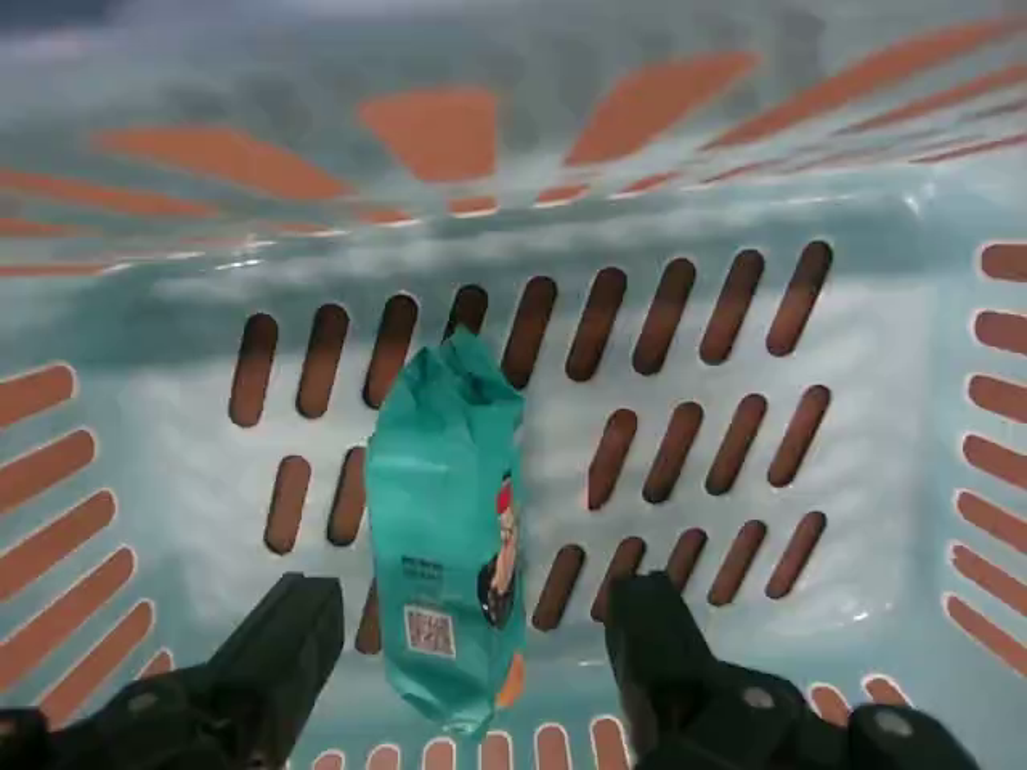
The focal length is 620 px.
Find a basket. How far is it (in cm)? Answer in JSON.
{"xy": [726, 228], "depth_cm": 18.7}
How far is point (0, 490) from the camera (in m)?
0.15
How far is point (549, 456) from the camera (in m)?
0.21
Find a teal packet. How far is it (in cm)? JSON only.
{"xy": [443, 464], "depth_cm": 16.0}
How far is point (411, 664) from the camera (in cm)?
17.9
